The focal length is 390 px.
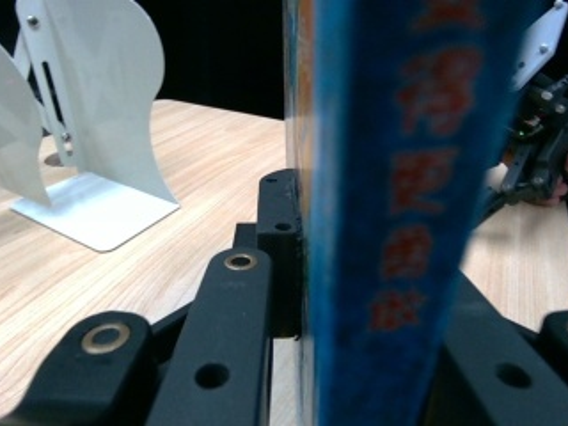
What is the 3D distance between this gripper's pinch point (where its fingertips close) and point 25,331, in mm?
213

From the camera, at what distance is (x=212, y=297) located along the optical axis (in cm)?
6.8

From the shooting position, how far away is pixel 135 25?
0.944ft

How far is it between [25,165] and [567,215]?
1.578 feet

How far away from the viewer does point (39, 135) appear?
0.28 m

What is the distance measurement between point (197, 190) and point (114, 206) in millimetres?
79

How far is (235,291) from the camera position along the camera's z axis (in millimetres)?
69

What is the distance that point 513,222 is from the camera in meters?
0.35

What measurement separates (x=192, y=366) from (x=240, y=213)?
29.7 centimetres

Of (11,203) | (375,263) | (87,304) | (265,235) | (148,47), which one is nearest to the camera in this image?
(375,263)

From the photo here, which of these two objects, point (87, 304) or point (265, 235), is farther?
point (87, 304)

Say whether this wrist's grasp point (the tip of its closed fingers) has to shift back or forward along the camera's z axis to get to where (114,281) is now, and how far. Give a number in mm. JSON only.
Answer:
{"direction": "forward", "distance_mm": 155}

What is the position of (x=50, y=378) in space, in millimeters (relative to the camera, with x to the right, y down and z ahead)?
(-32, 23, 52)

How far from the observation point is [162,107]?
2.025ft

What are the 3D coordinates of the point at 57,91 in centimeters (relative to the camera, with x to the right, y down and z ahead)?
(-21.6, -11.6, 36.2)

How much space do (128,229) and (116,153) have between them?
0.09 meters

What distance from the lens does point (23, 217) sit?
0.34 metres

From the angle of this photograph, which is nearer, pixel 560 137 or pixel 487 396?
pixel 487 396

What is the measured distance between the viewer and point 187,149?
1.545 feet

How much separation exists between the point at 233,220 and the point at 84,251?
0.395 feet

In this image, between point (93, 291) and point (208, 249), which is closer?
point (93, 291)

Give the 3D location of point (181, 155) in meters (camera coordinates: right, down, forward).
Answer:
(-0.122, -0.069, 0.460)

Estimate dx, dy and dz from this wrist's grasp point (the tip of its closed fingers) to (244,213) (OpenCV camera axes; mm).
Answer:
(-46, -6, 236)

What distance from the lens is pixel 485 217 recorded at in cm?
32.1

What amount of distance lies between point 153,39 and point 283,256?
26.0cm

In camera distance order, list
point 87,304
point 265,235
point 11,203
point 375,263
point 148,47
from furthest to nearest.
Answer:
point 11,203 → point 148,47 → point 87,304 → point 265,235 → point 375,263

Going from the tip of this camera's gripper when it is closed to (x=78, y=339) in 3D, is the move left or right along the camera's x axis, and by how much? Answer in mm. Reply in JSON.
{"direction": "left", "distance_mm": 42}
